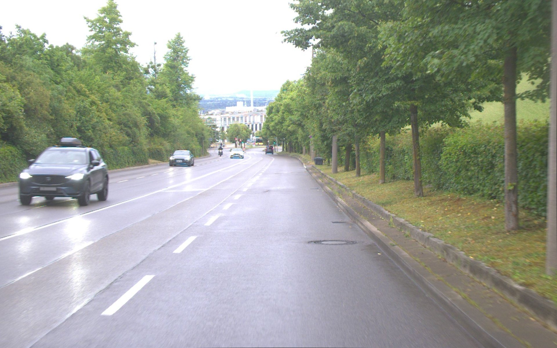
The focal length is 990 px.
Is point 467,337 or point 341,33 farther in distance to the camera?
point 341,33

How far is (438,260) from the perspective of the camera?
43.0 ft

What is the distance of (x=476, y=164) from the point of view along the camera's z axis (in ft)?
65.7

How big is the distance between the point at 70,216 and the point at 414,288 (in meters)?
13.5

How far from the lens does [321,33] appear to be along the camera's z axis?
71.9ft

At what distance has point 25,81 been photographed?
49.4m

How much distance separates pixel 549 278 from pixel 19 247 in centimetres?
958

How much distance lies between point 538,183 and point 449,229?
1.51 m

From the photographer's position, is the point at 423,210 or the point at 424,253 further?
the point at 423,210

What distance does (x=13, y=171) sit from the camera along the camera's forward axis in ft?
138

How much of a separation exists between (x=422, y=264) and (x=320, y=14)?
36.7 ft

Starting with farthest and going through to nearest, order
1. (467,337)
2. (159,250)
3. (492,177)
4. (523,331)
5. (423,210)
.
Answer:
(423,210), (492,177), (159,250), (467,337), (523,331)

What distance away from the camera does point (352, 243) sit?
17.5 meters

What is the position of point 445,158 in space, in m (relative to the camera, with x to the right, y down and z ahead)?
(4.01, -0.28, 23.56)

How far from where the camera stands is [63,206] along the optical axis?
27.7 m

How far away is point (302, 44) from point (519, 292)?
14.7 metres

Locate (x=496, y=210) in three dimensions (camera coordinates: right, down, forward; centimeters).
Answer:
(374, 68, 1688)

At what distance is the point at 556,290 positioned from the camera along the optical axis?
8570 mm

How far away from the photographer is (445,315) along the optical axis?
971 centimetres

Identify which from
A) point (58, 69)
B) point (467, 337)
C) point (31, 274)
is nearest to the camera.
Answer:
point (467, 337)

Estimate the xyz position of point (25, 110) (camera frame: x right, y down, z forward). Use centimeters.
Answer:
(-1144, -269, 4521)

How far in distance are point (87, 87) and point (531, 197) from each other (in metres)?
54.3

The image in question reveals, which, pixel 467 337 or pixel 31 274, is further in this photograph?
pixel 31 274
